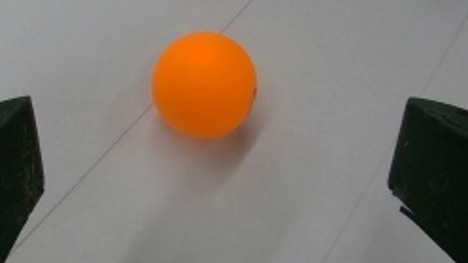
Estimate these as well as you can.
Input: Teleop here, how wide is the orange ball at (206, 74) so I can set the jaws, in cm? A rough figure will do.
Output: It measures about 4 cm.
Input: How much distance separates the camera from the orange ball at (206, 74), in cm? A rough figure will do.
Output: It's about 14 cm away.
